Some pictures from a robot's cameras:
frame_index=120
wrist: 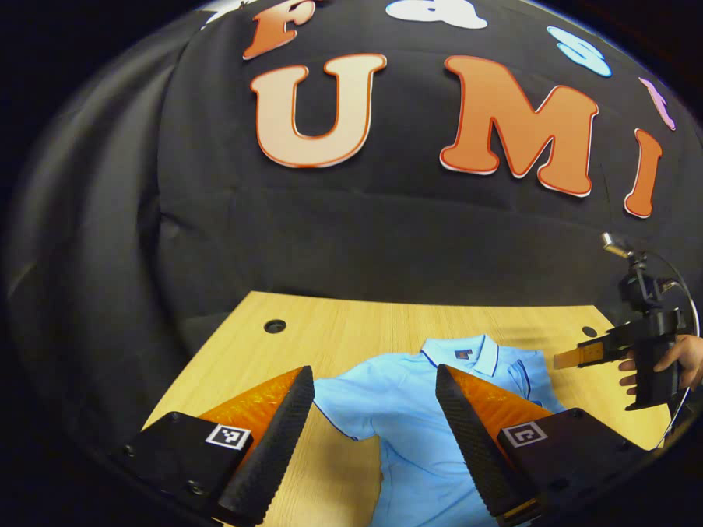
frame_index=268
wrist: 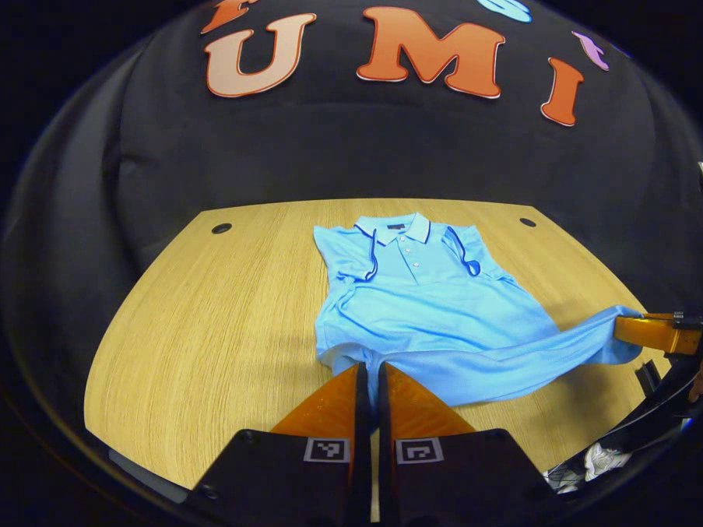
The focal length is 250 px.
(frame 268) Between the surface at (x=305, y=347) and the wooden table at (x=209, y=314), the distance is 17.5 cm.
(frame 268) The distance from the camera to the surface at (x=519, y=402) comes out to 18.7 cm.
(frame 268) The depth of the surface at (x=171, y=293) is 38.2 cm.
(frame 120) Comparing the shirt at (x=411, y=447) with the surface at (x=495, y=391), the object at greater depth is the shirt at (x=411, y=447).
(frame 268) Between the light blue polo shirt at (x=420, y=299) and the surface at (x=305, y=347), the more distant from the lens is the light blue polo shirt at (x=420, y=299).
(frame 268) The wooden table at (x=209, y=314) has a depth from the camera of 33.9 cm.
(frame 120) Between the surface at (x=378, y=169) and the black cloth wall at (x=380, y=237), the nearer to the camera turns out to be the surface at (x=378, y=169).
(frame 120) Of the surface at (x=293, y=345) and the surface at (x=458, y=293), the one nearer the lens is the surface at (x=293, y=345).
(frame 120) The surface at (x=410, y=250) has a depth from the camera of 56.9 cm.
